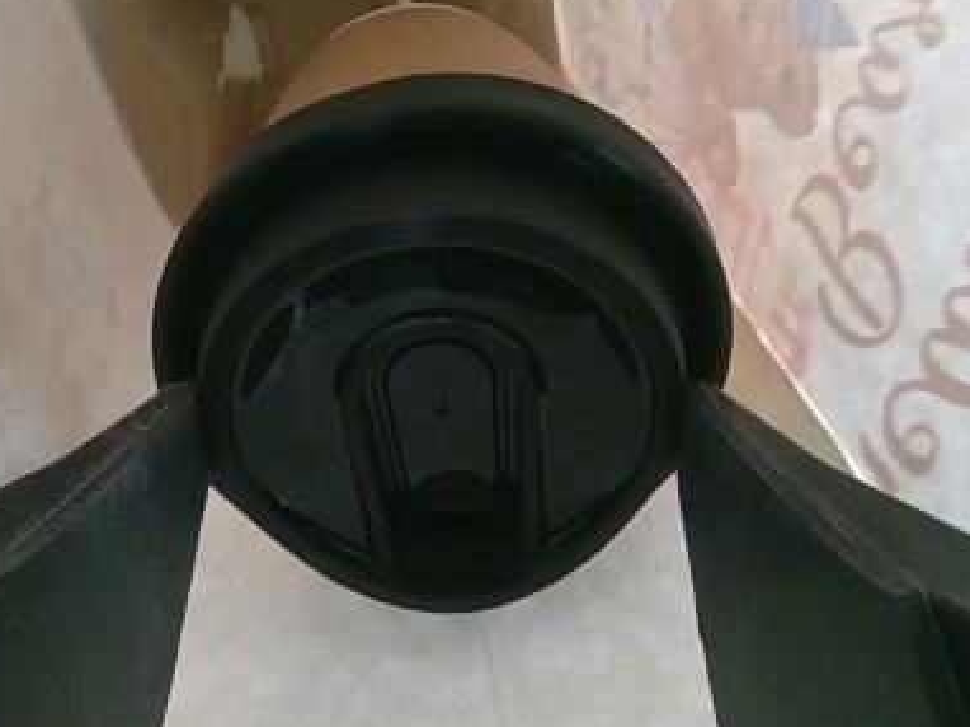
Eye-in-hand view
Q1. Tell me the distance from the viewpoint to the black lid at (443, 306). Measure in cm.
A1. roughly 13.2 centimeters

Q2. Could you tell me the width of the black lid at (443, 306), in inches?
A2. roughly 3.0 inches

